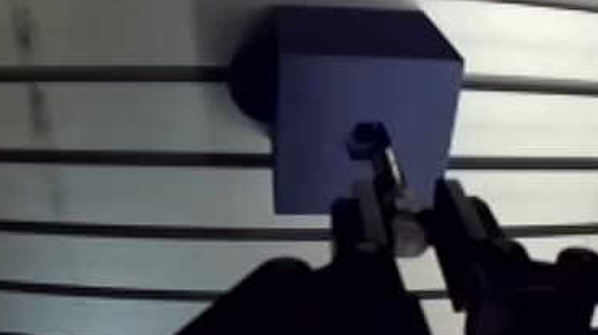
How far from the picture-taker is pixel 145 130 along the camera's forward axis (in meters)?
0.328

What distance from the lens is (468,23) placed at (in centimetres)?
30.7

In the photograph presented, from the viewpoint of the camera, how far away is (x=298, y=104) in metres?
0.248

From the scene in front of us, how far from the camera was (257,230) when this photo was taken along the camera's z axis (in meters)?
0.372

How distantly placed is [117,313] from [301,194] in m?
0.193

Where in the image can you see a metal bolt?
[387,178]

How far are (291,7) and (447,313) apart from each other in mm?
236

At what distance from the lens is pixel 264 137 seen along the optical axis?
1.098 feet

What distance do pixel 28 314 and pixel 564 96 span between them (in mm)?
371

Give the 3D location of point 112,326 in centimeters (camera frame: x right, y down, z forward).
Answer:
(-12.5, 10.8, 39.9)

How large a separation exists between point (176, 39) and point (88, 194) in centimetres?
10.9

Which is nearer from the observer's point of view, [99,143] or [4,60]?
[4,60]

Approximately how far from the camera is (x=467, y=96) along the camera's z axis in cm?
32.8

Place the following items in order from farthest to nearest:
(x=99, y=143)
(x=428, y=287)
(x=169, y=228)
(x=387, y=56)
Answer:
(x=428, y=287) → (x=169, y=228) → (x=99, y=143) → (x=387, y=56)

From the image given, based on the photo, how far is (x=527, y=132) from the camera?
342 millimetres

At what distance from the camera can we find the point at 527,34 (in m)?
0.312

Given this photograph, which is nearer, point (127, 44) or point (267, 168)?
point (127, 44)

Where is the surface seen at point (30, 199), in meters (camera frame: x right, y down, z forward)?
(-0.159, 0.020, 0.346)
